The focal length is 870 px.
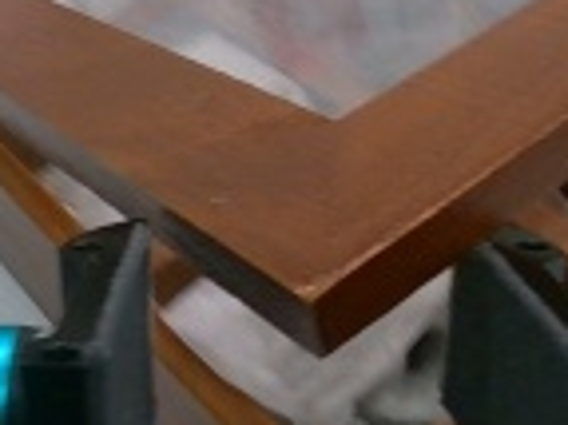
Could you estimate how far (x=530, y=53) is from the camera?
126mm

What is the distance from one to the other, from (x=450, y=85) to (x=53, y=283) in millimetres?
96

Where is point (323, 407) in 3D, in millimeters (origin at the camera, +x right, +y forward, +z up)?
(6, 130, -30)

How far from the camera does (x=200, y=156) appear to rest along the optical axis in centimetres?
11.6

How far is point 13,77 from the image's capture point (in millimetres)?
160

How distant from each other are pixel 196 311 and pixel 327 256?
5.5cm

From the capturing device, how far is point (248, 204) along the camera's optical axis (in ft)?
0.34

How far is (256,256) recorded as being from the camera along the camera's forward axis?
0.10m

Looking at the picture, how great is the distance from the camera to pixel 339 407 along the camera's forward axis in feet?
0.43

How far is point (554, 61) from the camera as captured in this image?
0.12m

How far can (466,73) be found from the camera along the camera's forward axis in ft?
0.41

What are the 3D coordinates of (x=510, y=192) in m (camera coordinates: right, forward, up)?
(0.026, 0.104, 0.002)

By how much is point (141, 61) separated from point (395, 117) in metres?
0.06

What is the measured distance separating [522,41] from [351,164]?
41mm

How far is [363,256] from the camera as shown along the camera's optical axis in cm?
9.2

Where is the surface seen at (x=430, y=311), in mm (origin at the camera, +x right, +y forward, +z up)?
(23, 138, -16)
